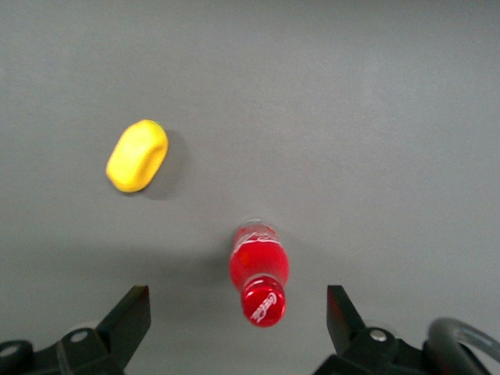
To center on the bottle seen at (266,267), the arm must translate right.
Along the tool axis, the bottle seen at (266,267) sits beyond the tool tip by 4.8 cm.
